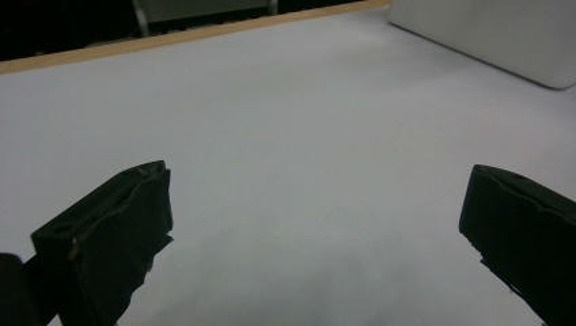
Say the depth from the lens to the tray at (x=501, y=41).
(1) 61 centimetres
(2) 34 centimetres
2

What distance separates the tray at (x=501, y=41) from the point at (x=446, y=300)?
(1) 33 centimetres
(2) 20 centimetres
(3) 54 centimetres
1

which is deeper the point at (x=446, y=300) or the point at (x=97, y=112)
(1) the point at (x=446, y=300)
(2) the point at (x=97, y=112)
2

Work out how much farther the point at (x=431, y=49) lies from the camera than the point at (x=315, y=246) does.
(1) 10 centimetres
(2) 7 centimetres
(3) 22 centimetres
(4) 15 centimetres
3

